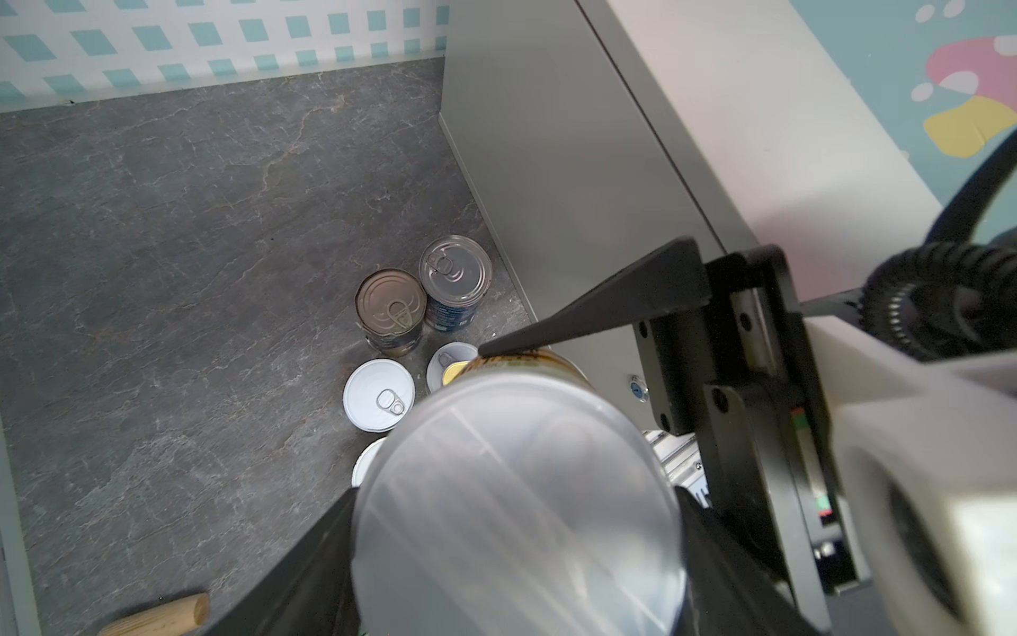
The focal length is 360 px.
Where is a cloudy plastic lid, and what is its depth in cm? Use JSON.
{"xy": [517, 440], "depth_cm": 7.9}
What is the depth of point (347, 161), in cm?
53.9
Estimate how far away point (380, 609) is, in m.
0.077
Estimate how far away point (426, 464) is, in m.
0.077
